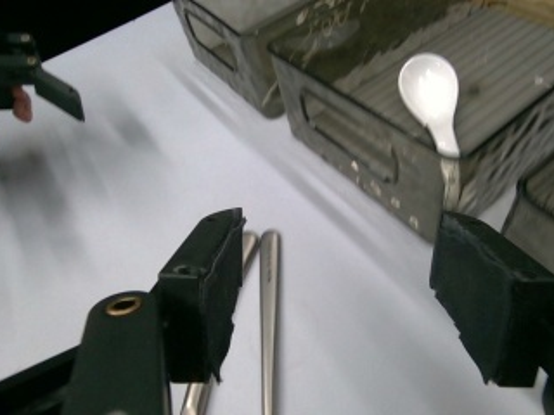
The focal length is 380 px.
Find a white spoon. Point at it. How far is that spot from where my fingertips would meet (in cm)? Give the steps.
Where the fingertips would meet: pixel (330, 229), depth: about 11.2 cm
White spoon: pixel (426, 76), depth: about 28.2 cm
Ahead = object depth - fingertip depth = 28.2 - 11.2 = 17.0 cm
Right of the fingertips: about 8.6 cm
Down from the fingertips: about -10.5 cm
Straight-line distance = sqrt(ahead^2 + right^2 + down^2) = sqrt(17.0^2 + 8.6^2 + (-10.5)^2) = 21.8 cm
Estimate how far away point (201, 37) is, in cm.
33.4
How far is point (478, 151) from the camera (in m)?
0.161
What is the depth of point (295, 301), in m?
0.216
